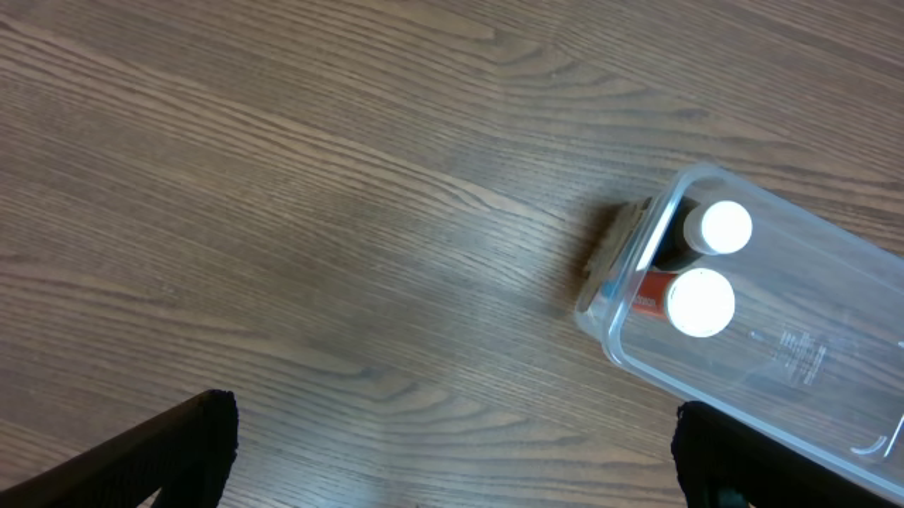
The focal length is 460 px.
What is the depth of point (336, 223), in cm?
35.2
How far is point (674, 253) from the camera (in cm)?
28.7
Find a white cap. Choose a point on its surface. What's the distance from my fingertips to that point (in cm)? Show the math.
Where the fingertips would meet: pixel (449, 417), depth ≈ 9.5 cm
White cap: pixel (701, 294), depth ≈ 24.0 cm
Forward = object depth − fingertip depth = 24.0 − 9.5 = 14.5 cm
Right of the fingertips ≈ 13.1 cm
Down from the fingertips ≈ -1.3 cm
Straight-line distance = √(forward² + right² + down²) = √(14.5² + 13.1² + (-1.3)²) = 19.6 cm
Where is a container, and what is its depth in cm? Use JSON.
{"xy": [798, 371], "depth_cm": 37.7}
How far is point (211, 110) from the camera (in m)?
0.347
